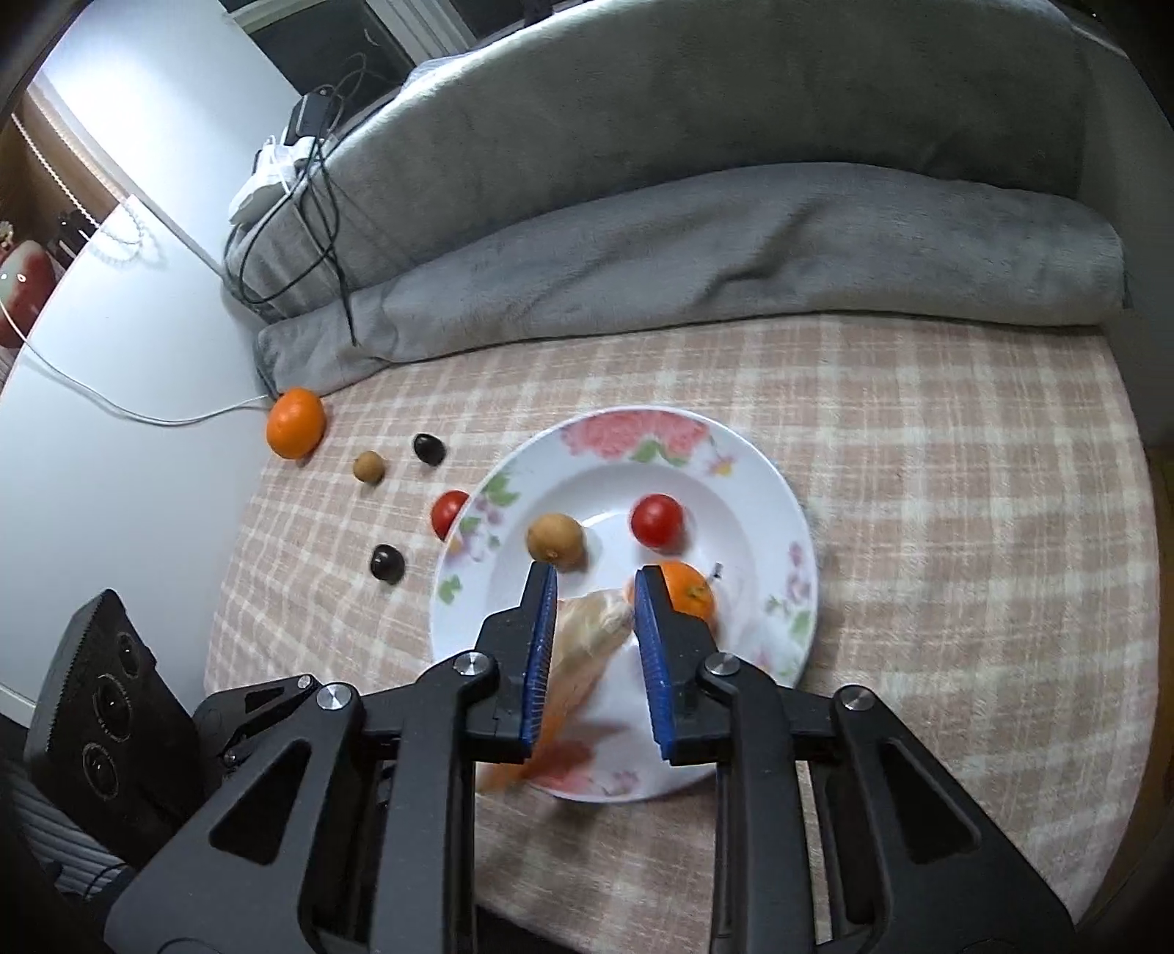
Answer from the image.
Cutting the print down the middle and keeping only the left piece, would you still have most of the dark fruit @ (389,568)?
yes
A vertical partition drawn in the image halfway between the red tomato @ (658,518) and the large orange @ (295,428) splits the picture in two. Which part holds the red tomato @ (658,518): right or left?
right
In a mirrored copy of this image, which would be further right, the dark fruit @ (389,568) or the red tomato @ (658,518)?
the dark fruit
To fill a windowsill from end to end, which would you need a greater number of, the large orange @ (295,428) or the red tomato @ (658,518)?
the red tomato
If the red tomato @ (658,518) were put where the large orange @ (295,428) is and the large orange @ (295,428) where the red tomato @ (658,518) is, would the large orange @ (295,428) be moving toward the camera?
yes
If someone wrote a plus sign in front of their answer for the length of the large orange @ (295,428) minus the length of the red tomato @ (658,518), did they err?
no
